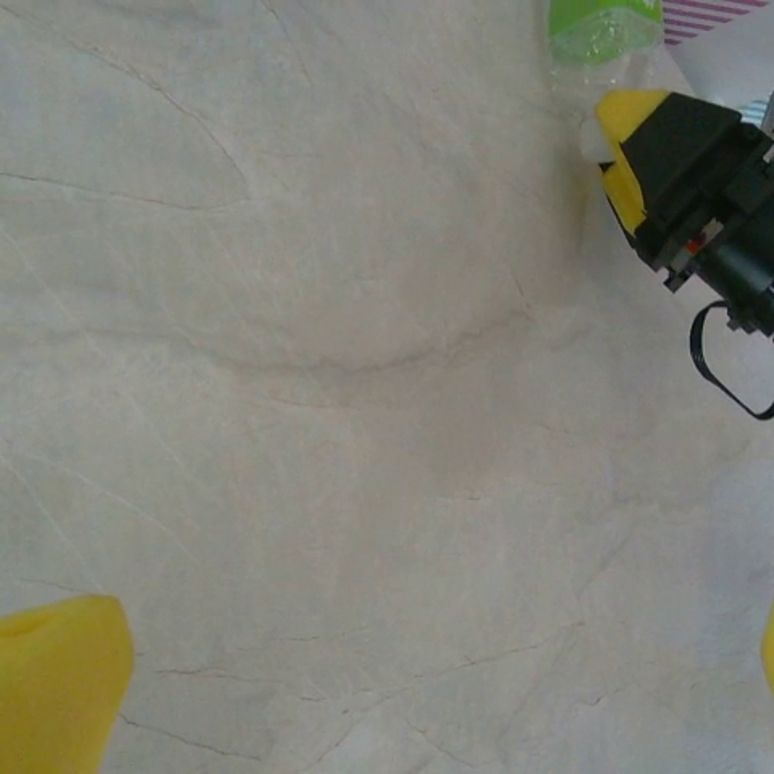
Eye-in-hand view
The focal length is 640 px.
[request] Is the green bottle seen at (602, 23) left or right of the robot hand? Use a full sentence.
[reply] Compared with the jaws, the green bottle seen at (602, 23) is off to the right.
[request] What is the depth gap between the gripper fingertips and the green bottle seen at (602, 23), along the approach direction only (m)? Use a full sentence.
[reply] Projected onto the approach axis, the distance from the fingertips to the green bottle seen at (602, 23) comes to 0.325 meters.
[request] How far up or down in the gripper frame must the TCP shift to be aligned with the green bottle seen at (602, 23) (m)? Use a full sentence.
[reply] The TCP, moving up or down in the gripper's frame to center on the green bottle seen at (602, 23), needs to go 0.101 meters up.
